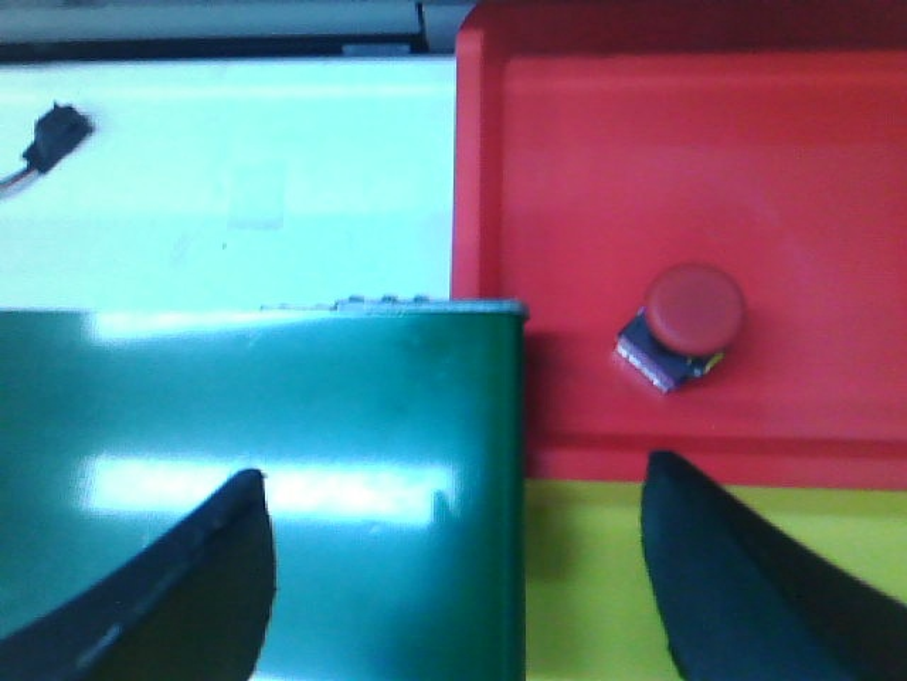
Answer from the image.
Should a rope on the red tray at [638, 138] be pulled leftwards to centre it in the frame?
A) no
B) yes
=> B
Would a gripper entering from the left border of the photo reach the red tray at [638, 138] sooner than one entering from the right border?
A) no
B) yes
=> A
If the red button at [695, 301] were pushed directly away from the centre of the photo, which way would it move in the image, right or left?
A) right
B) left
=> A
